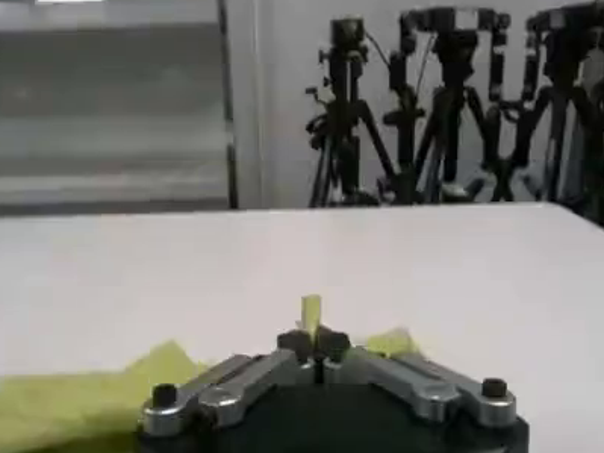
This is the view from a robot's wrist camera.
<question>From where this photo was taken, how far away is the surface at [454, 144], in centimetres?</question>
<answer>125.2 centimetres.</answer>
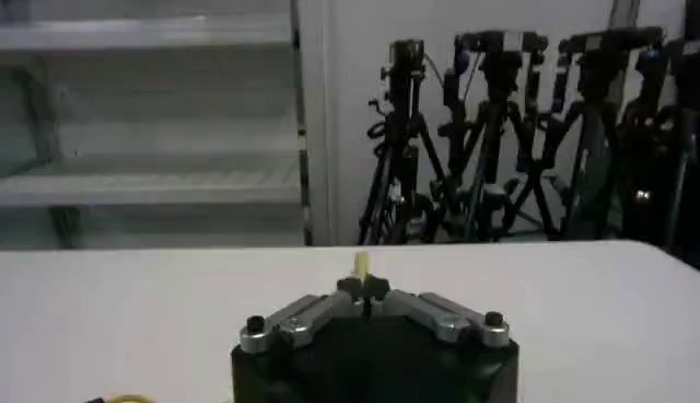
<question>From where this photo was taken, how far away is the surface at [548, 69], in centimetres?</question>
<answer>128.7 centimetres.</answer>
